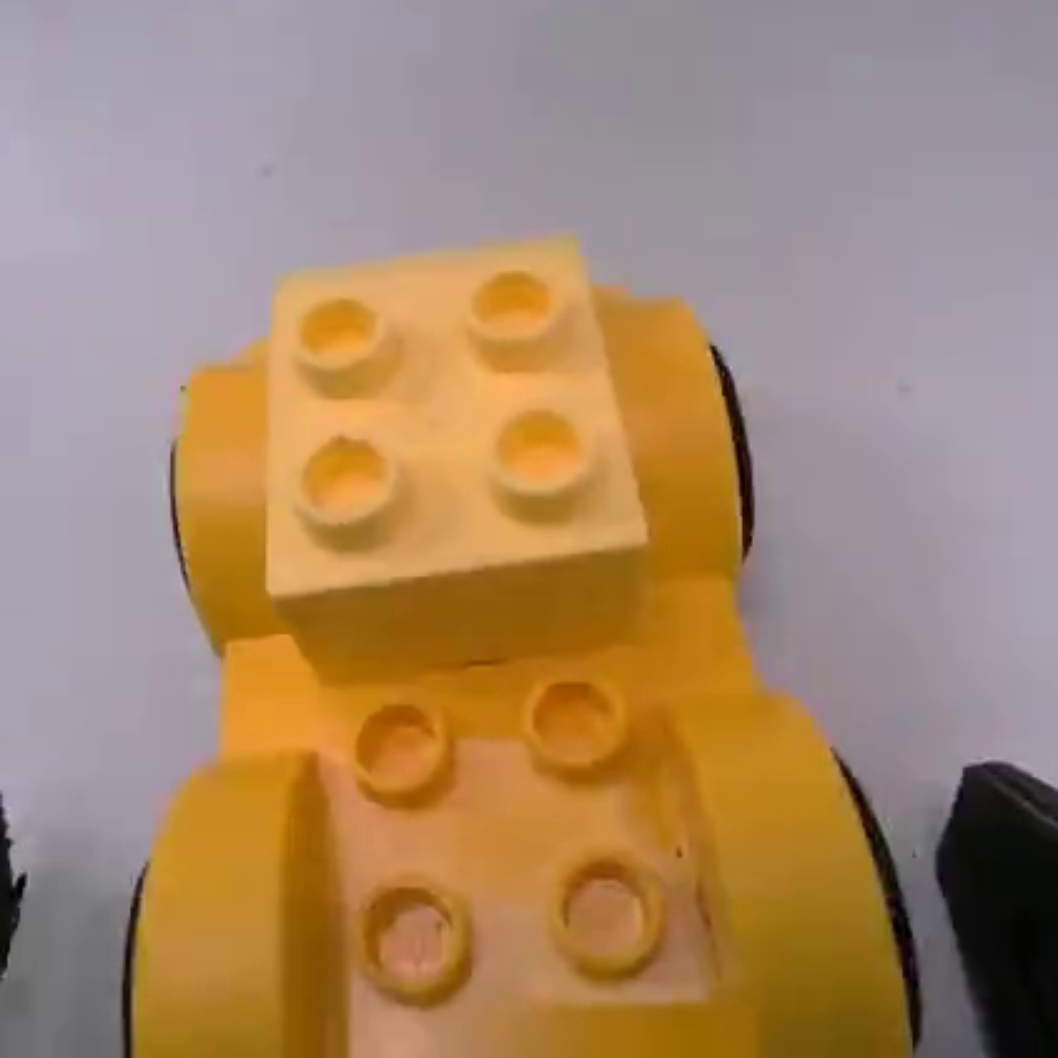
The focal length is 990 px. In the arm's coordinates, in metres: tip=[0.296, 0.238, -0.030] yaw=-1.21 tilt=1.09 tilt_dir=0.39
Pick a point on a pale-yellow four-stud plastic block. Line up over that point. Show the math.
Pale-yellow four-stud plastic block: at (450, 404)
Spot straight below the gripper: (481, 828)
Offset right in the image ≈ 0.000 m
Offset up in the image ≈ 0.030 m
Image right, in the arm's axes = (cos(yaw), sin(yaw)) = (cos(-1.21), sin(-1.21)) = (0.353, -0.936)
Image up, in the arm's axes = (-sin(yaw), cos(yaw)) = (0.936, 0.353)
Move = offset right · image right + offset up · image up = 0.000 · (0.353, -0.936) + 0.030 · (0.936, 0.353) = (0.028, 0.011) m
New position = tip + move = (0.296, 0.238) + (0.028, 0.011) = (0.324, 0.249) m
Length of the move = √(0.028² + 0.011²) = 0.030 m
Lined up to begin with (within 0.02 m)? 0.030 ≥ 0.02, so no
